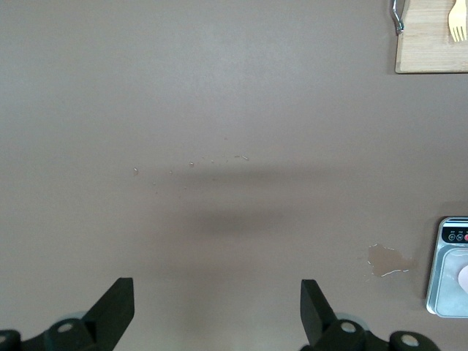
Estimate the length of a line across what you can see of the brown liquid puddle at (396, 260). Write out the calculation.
Physical span ≈ 8.8 cm
Opposite edges: (368, 260), (413, 260)
Span in pixels = 413 − 368 = 45 px
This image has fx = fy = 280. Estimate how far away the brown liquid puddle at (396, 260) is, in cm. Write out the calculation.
Distance = focal length × physical span / span in pixels = 280 × 8.8 / 45 = 54.8 cm
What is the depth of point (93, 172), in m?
0.52
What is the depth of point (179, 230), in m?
0.54
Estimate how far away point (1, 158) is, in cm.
51.4
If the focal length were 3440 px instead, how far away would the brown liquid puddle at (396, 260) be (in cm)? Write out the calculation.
Distance = focal length × physical span / span in pixels = 3440 × 8.8 / 45 = 672.7 cm
